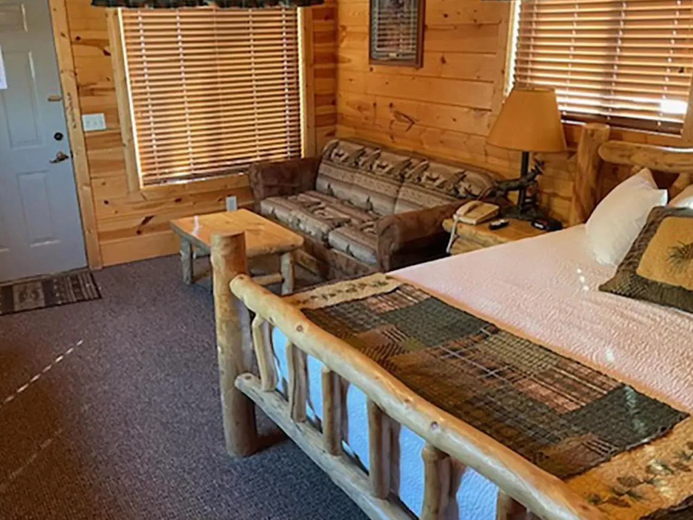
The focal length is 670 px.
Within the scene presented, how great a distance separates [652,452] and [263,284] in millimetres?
2616

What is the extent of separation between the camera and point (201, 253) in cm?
487

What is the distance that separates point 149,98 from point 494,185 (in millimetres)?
2506

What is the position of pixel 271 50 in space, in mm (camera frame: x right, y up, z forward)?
(-573, 1586, 5088)

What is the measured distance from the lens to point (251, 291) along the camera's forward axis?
7.24 feet

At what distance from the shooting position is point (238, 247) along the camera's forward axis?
91.8 inches

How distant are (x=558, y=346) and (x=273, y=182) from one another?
3219 millimetres

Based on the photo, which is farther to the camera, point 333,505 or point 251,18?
point 251,18

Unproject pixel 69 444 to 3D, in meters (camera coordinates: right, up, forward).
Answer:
(-1.16, -0.77, 2.72)

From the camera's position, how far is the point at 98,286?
174 inches

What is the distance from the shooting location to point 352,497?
1.92m

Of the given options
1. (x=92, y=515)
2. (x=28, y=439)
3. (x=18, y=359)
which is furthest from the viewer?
(x=18, y=359)

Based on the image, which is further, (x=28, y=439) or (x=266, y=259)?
(x=266, y=259)

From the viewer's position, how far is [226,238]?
2.31 metres

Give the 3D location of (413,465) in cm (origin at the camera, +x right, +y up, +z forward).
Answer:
(17, -53, 171)

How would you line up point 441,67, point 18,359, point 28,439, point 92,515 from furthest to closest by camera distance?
point 441,67, point 18,359, point 28,439, point 92,515

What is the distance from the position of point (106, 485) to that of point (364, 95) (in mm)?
3516

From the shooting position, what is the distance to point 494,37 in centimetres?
387

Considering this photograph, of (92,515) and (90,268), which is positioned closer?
(92,515)

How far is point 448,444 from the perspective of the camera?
1.42 m

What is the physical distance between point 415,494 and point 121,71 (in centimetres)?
375

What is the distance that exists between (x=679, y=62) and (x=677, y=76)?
0.06m

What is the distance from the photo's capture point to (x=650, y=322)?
7.39 ft
